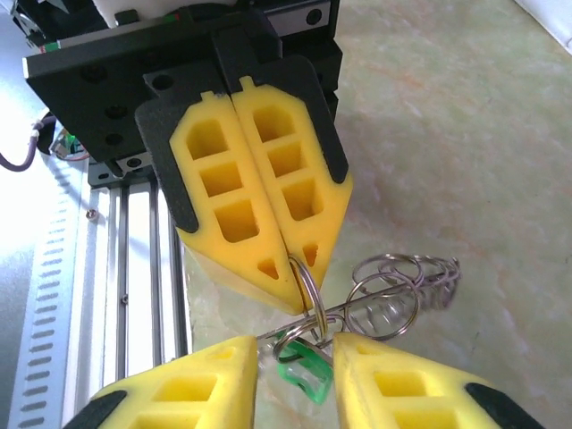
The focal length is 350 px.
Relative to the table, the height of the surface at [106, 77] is 8.9 in.
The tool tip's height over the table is 7.7 in.
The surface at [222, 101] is 8.8 in above the table.
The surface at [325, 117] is 8.6 in above the table.
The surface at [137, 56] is 9.0 in above the table.
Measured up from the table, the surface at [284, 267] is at 8.1 in.
